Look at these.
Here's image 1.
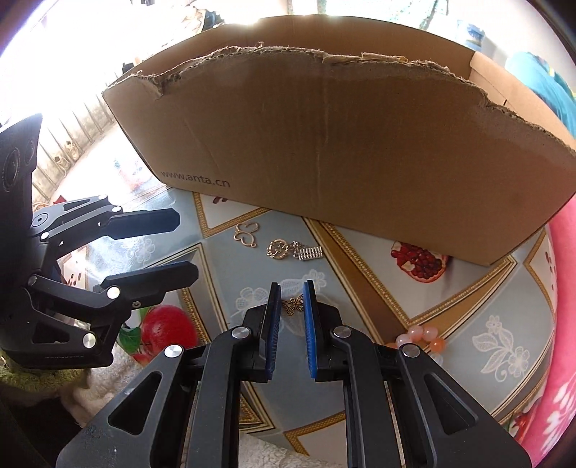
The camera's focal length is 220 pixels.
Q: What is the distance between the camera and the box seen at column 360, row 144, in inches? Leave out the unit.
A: 3.5
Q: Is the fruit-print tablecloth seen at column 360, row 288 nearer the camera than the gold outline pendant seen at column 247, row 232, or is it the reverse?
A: fruit-print tablecloth
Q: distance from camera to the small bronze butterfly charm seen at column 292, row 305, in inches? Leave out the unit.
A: 5.2
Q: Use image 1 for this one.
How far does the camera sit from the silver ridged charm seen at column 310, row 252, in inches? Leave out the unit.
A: 5.9
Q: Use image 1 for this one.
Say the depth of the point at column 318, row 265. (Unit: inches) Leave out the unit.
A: 5.7
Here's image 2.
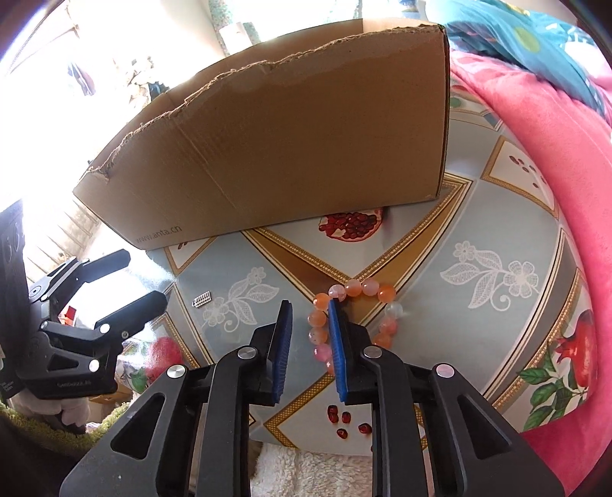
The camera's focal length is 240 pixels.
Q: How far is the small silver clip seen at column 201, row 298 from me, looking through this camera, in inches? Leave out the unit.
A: 6.8
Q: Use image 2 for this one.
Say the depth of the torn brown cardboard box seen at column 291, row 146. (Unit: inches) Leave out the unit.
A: 5.0
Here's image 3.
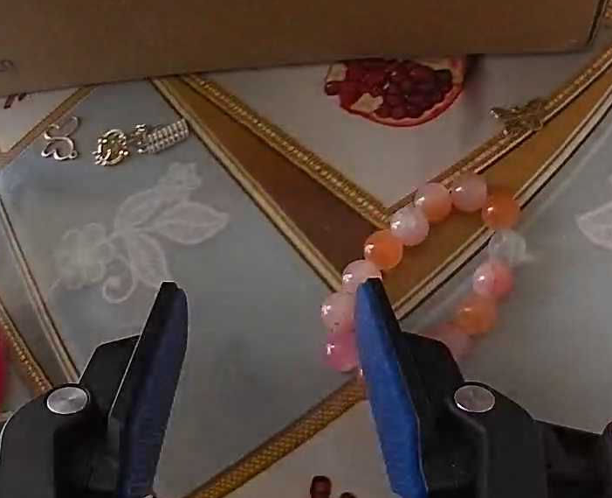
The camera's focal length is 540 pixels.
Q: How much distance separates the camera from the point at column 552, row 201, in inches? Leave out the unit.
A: 4.8
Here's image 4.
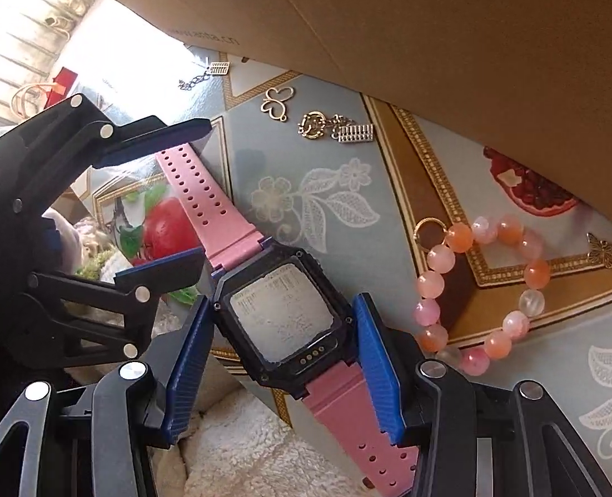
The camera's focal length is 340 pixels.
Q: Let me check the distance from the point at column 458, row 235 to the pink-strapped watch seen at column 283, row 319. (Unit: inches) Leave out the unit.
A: 2.8
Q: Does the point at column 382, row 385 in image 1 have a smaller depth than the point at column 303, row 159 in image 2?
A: Yes.
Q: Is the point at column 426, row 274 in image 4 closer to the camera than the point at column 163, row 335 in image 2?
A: Yes.
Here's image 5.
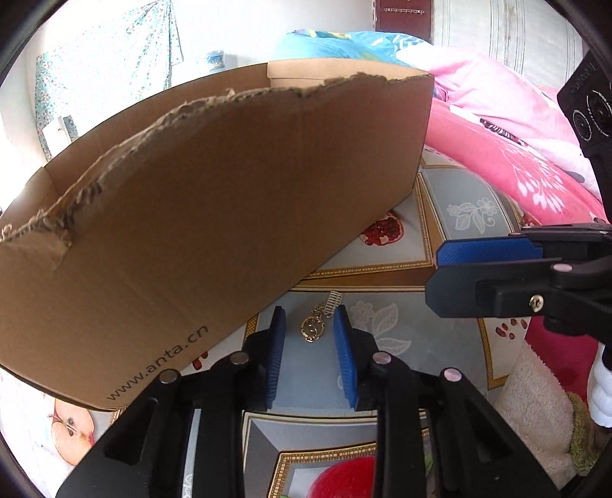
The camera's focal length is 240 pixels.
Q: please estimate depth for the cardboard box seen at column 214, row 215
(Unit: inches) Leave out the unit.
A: 2.6
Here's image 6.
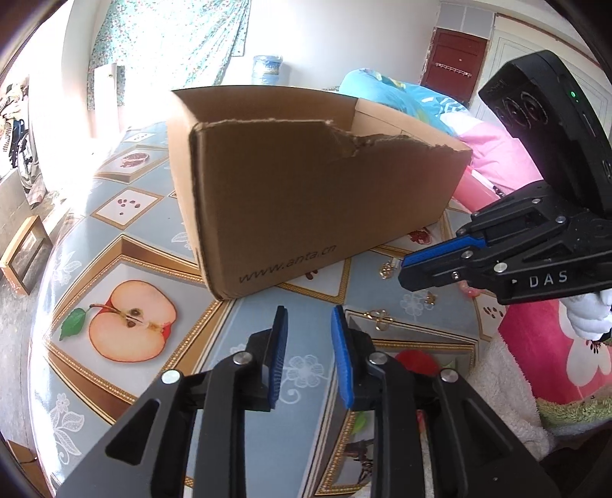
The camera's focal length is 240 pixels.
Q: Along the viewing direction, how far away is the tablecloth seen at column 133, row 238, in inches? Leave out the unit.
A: 6.0
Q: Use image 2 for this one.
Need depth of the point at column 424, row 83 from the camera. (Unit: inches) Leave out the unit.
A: 3.4
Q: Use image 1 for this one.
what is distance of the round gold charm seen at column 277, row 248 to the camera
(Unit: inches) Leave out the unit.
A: 6.0
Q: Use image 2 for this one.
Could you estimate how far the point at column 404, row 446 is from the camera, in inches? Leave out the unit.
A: 1.5
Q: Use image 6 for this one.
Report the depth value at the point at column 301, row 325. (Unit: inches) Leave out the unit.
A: 5.3
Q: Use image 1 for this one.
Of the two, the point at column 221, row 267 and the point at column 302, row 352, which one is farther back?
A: point at column 221, row 267
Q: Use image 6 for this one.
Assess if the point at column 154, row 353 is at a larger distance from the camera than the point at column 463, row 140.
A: No.
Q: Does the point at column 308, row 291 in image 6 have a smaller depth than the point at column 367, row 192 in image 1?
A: No.
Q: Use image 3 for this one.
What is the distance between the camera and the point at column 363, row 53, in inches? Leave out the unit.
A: 5.4
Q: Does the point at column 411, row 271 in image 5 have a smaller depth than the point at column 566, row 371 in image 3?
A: No.
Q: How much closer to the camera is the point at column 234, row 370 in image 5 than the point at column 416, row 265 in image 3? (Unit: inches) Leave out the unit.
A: 2.2
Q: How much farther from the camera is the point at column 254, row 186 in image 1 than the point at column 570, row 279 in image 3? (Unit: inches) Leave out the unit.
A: 1.3
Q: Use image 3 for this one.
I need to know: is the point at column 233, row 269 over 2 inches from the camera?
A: Yes.
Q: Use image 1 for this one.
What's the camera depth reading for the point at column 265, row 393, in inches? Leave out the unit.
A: 4.1
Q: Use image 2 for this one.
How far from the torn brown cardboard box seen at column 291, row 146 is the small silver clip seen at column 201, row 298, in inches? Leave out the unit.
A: 5.2
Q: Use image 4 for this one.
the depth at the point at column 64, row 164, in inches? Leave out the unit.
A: 4.6
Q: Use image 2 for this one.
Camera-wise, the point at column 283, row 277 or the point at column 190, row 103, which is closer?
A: point at column 190, row 103
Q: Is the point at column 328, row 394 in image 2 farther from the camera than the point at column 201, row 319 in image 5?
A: Yes.
